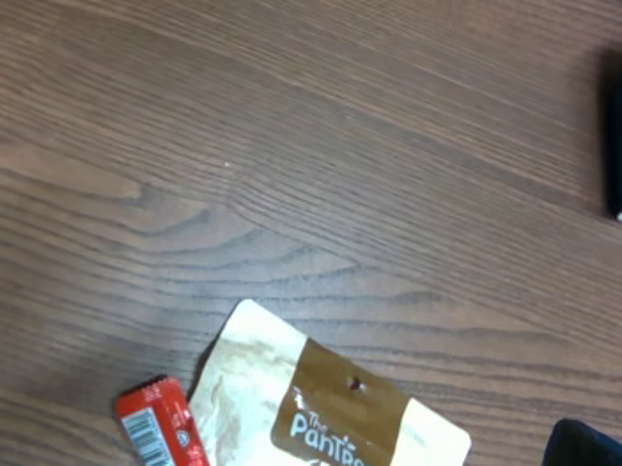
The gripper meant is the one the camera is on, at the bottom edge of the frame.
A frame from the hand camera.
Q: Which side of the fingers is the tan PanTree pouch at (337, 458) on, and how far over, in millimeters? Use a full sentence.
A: The left/right gap between the gripper fingers and the tan PanTree pouch at (337, 458) measures 57 mm to the right.
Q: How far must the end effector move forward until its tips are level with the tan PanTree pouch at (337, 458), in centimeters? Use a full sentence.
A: Looking down the gripper's axis, the fingertips are behind the tan PanTree pouch at (337, 458) by 14.6 cm.
